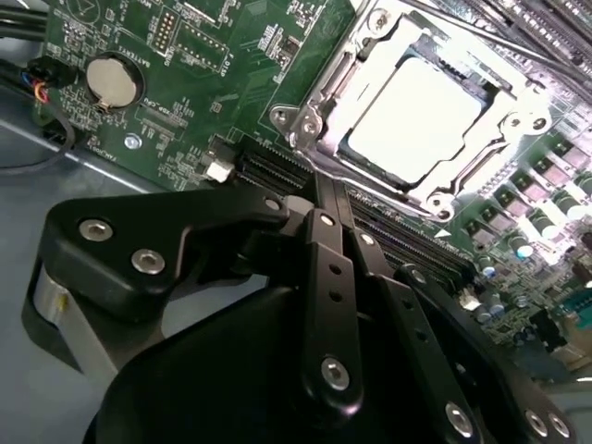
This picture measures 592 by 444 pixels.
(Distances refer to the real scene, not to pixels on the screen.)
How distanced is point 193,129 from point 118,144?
3.8cm

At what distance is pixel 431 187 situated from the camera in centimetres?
16.8

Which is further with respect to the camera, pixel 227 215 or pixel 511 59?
pixel 511 59

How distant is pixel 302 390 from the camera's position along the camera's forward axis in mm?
61

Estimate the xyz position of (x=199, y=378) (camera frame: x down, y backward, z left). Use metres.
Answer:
(0.027, -0.062, 0.016)

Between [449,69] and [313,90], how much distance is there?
0.053 m

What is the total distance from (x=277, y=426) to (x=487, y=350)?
66 mm

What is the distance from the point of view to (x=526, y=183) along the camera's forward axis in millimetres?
167

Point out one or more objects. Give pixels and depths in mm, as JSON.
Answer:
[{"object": "socket", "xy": [311, 125], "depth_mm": 154}, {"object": "motherboard", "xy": [230, 56], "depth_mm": 146}]

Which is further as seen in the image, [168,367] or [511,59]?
[511,59]

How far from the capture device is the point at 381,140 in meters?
0.154

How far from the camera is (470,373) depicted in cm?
9.6

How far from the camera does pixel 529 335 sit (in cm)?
22.8

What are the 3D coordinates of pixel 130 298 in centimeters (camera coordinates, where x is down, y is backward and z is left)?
(1.5, -6.9, 3.1)

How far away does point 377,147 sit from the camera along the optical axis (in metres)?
0.156

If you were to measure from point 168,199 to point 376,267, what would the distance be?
0.210ft

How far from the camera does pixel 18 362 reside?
0.708 ft

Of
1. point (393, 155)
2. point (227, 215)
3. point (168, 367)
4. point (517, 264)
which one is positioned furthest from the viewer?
point (517, 264)
